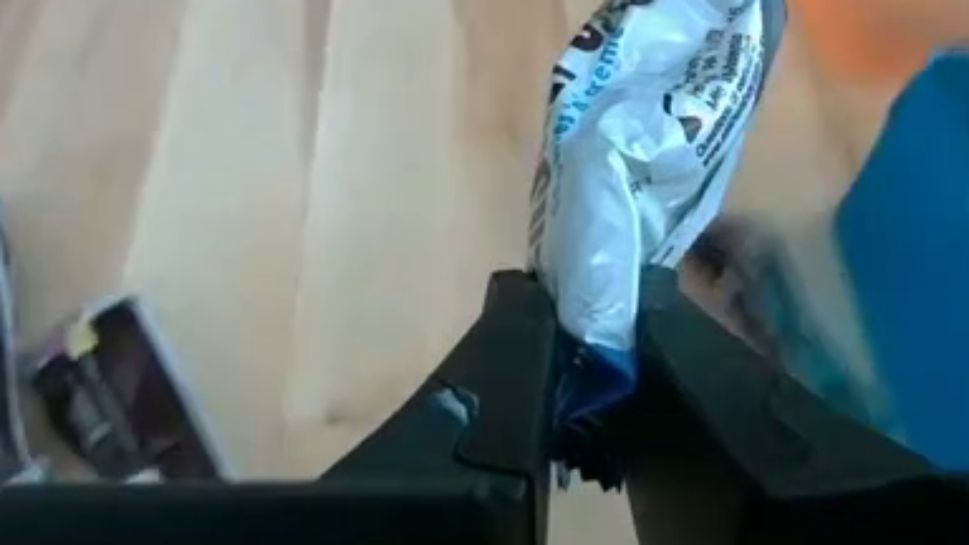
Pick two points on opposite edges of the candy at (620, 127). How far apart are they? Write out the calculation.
Actual size: about 2.7 cm
Endpoints: (548, 101), (735, 170)
Size in pixels = sqrt((735 - 548)^2 + (170 - 101)^2) = 199 px
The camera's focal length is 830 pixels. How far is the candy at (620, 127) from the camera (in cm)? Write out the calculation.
Depth = focal length * actual size / size in pixels = 830 * 2.7 / 199 = 11.3 cm
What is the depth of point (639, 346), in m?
0.088
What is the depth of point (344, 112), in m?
0.265
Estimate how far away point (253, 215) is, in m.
0.236
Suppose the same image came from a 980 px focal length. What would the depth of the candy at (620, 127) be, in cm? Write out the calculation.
Depth = focal length * actual size / size in pixels = 980 * 2.7 / 199 = 13.3 cm
